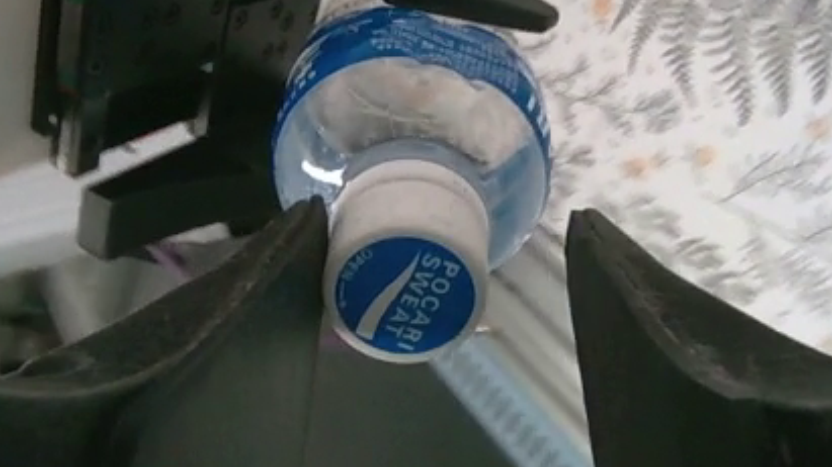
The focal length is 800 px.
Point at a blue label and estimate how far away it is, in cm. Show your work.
Pixel: (405, 294)
Endpoints: (335, 295), (476, 295)
Span in the image = 476 - 335 = 141 px
Actual span: about 2.5 cm
Distance = focal length * actual span / span in the image = 800 * 2.5 / 141 = 14.2 cm
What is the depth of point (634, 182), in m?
0.435
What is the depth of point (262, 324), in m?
0.096
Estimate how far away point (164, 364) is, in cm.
7.3
